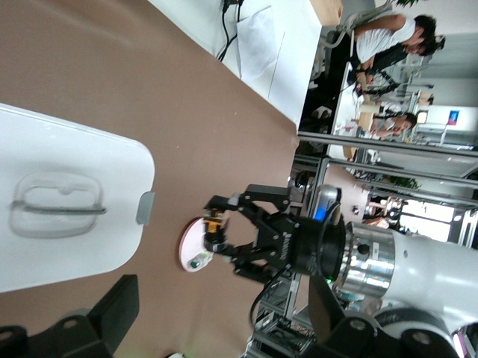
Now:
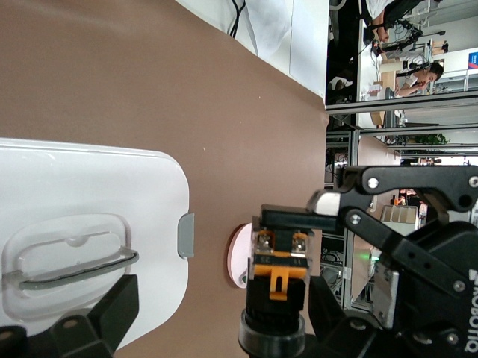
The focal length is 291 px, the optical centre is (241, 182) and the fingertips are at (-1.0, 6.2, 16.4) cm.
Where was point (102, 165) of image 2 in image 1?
[92, 142]
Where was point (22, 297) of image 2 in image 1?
[22, 219]
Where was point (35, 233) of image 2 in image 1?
[39, 178]
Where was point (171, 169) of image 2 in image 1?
[143, 156]
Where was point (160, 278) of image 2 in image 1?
[119, 233]
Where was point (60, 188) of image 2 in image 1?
[60, 152]
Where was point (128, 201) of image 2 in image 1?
[106, 171]
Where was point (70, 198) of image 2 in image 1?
[66, 160]
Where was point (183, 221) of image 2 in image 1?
[145, 196]
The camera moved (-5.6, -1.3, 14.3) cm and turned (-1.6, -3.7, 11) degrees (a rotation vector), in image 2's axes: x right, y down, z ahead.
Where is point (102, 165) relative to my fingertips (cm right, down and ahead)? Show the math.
Same point in image 1: (92, 142)
Lens distortion: small
Corrected for the turn = (92, 142) rotated by (1.6, 3.7, -11) degrees = (109, 162)
Parallax in x = 109 − 102 = 7 px, too small to triangulate
Depth ≈ 31.3 cm
Right of the camera ≈ -15.1 cm
Down from the camera ≈ -1.9 cm
From the fingertips = (right, down, depth) − fingertips = (-15.1, -1.9, 31.3) − (-1.0, 6.2, 16.4) = (-14.1, -8.1, 14.9) cm
Is that point where the fingertips would close? no
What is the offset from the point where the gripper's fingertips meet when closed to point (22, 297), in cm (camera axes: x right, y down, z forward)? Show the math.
Same point in image 1: (22, 219)
Lens distortion: small
Corrected for the turn = (22, 219) rotated by (1.6, 3.7, -11) degrees = (61, 247)
Parallax in y = 247 − 297 = -50 px
Pixels from centre = 247 − 182 = 65 px
Depth = (focal length × move down − pixels from centre × move ahead) / parallax = (291 × (-1.3) − 65 × 14.3) / (-50) = (-378.3 − 929.5) / (-50) = -1307.8 / (-50) = 26.2 cm
Right of the camera ≈ -20.0 cm
Down from the camera ≈ 10.6 cm
From the fingertips = (right, down, depth) − fingertips = (-20.0, 10.6, 26.2) − (-1.0, 6.2, 16.4) = (-19.0, 4.4, 9.8) cm
Is that point where the fingertips would close? no
